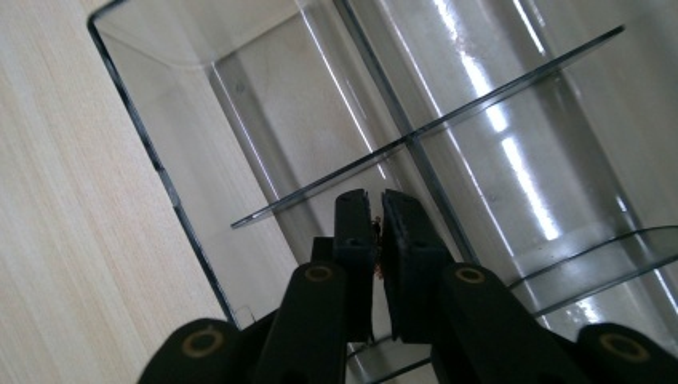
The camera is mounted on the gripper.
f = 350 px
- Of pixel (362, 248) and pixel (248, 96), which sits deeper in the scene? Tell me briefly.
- Looks like pixel (248, 96).
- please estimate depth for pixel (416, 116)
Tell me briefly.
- Approximately 120 mm.
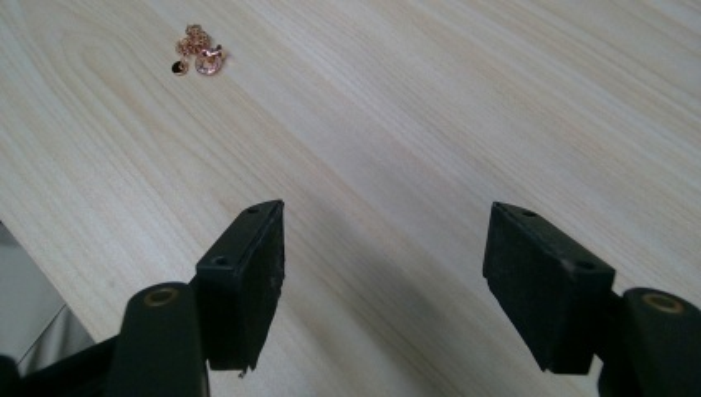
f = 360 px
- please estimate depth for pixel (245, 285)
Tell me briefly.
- Approximately 69 mm.
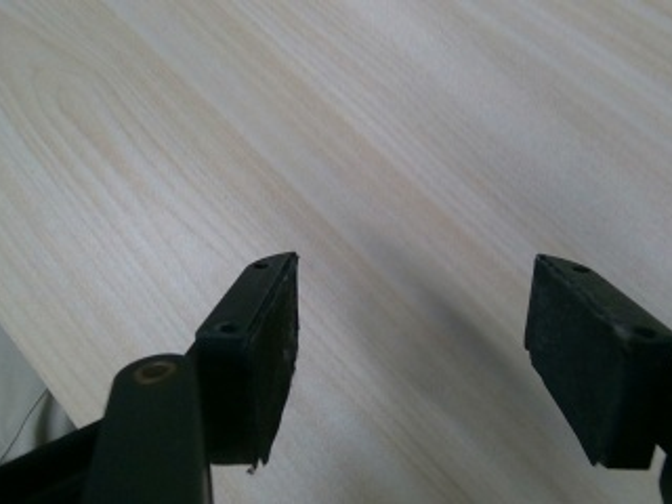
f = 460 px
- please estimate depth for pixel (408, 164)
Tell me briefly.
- Approximately 145 mm.
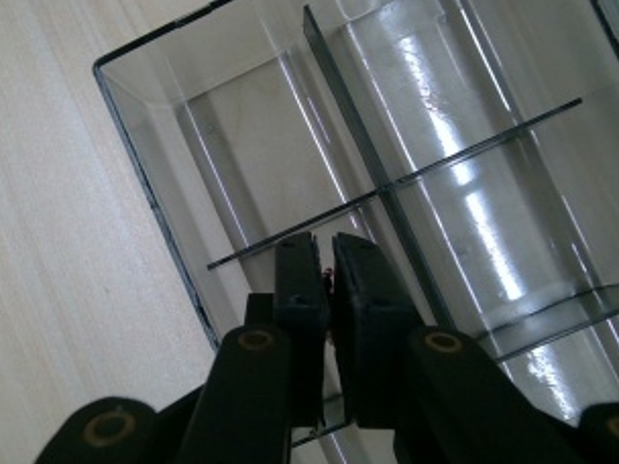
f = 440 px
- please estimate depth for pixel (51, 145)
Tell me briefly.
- Approximately 161 mm.
